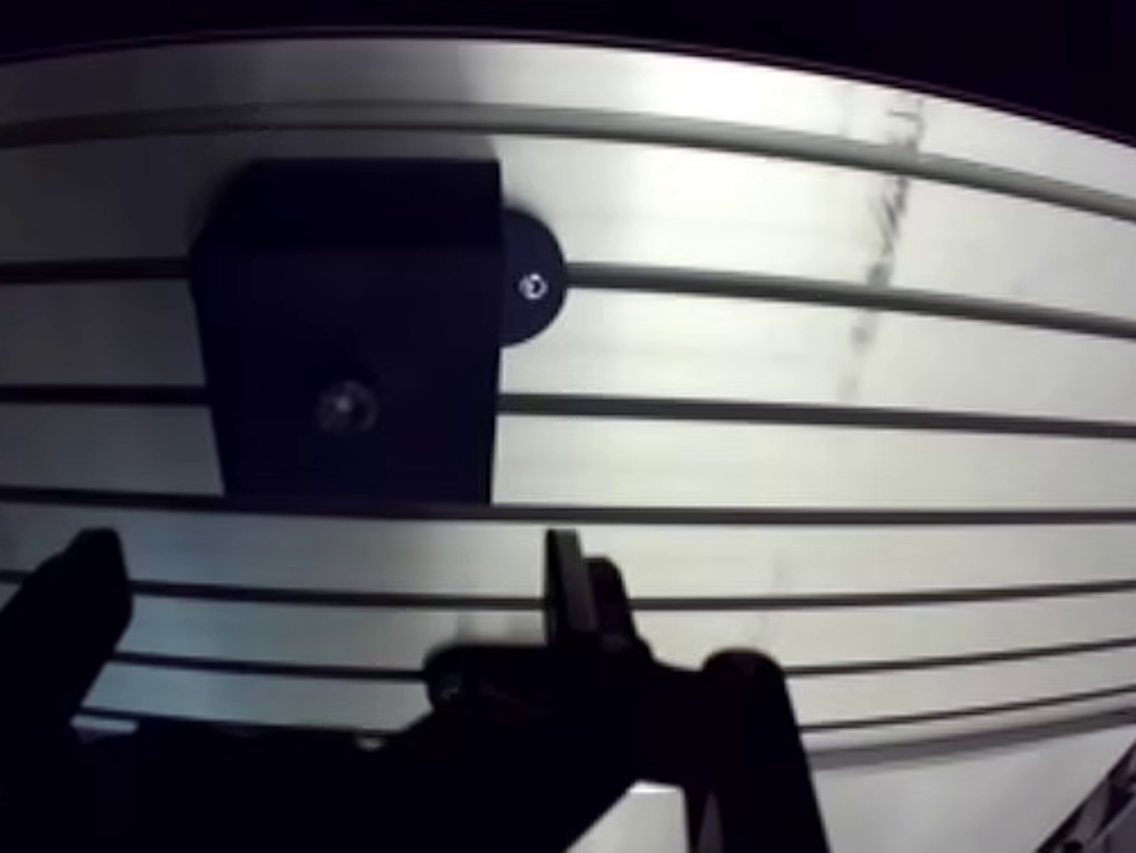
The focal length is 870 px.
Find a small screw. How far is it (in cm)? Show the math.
Pixel: (348, 400)
Edges: (316, 408), (377, 408)
Apparent span = 377 − 316 = 61 px
Real span ≈ 1.5 cm
Distance = focal length × real span ÷ apparent span = 870 × 1.5 ÷ 61 = 21.4 cm
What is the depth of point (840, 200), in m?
0.256
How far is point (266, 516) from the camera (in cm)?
33.2
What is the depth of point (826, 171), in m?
0.250
